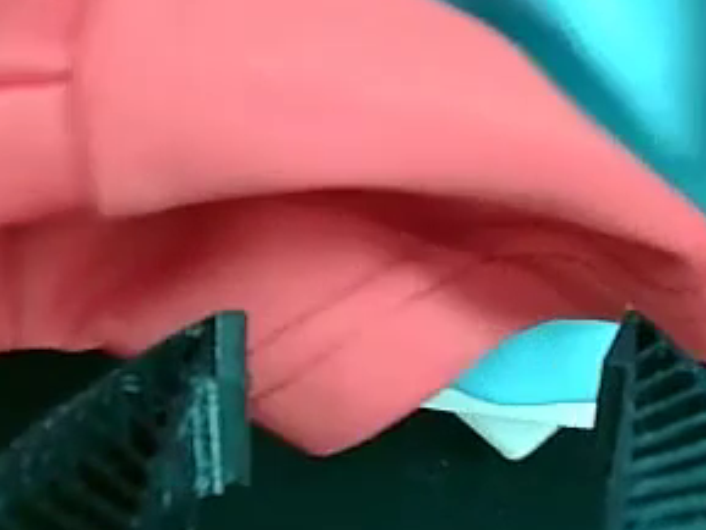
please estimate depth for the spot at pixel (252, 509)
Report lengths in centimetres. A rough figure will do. approx. 26 cm
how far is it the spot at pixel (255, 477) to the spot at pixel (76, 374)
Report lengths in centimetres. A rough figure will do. approx. 5 cm
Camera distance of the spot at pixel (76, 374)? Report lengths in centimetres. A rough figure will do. approx. 24 cm
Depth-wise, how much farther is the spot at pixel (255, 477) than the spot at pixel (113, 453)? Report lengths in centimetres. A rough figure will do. approx. 14 cm
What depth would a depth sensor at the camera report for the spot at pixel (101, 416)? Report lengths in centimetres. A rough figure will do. approx. 11 cm
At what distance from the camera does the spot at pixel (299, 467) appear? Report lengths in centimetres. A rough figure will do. approx. 25 cm
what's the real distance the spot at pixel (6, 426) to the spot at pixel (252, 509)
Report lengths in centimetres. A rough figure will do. approx. 6 cm
